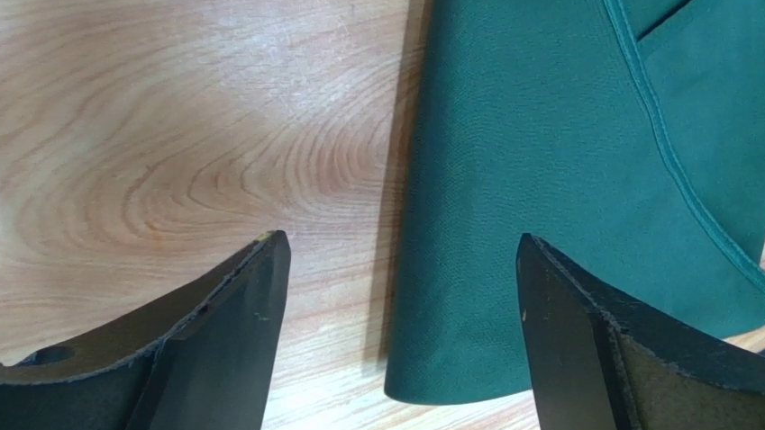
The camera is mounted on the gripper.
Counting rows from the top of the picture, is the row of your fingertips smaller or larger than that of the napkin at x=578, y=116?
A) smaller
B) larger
B

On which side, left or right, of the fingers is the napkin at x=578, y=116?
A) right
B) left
A

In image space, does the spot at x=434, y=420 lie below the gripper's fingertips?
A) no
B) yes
B

